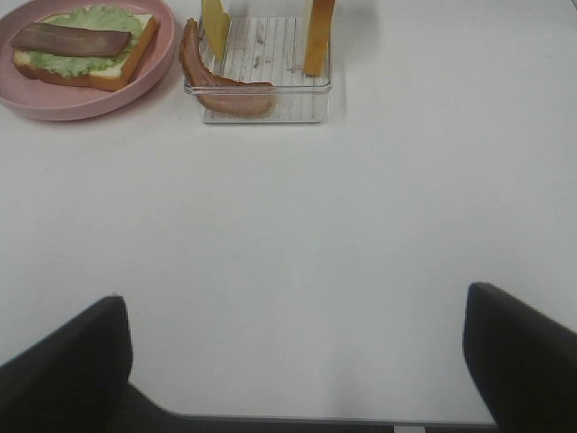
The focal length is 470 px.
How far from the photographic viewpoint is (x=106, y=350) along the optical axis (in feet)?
0.350

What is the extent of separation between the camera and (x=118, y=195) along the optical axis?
394 millimetres

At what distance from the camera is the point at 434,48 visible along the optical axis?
0.478 m

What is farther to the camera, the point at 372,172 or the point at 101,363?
the point at 372,172

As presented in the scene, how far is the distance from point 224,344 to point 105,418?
0.222 meters

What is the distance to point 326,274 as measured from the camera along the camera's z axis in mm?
348

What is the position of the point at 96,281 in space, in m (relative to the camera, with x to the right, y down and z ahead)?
(-0.143, 0.048, 0.353)

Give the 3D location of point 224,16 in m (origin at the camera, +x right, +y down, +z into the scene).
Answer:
(-0.070, -0.221, 0.511)

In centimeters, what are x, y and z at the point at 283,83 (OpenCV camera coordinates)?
(-0.5, -13.6, 47.2)

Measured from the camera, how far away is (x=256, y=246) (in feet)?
1.191

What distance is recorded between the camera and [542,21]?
0.491 m

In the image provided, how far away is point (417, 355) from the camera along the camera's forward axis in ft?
1.032

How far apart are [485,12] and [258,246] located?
369 millimetres

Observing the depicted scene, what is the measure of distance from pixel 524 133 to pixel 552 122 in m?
0.031

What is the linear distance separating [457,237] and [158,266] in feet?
0.754

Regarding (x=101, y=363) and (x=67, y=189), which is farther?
(x=67, y=189)

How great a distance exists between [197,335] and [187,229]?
3.45 inches

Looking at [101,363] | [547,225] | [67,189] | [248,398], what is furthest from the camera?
[67,189]

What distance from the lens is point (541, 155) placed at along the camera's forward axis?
0.398 meters

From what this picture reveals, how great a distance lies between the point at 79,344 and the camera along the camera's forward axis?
0.095 metres

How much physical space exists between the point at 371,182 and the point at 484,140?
0.111 m

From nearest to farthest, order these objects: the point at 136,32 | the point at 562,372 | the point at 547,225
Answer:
1. the point at 562,372
2. the point at 547,225
3. the point at 136,32
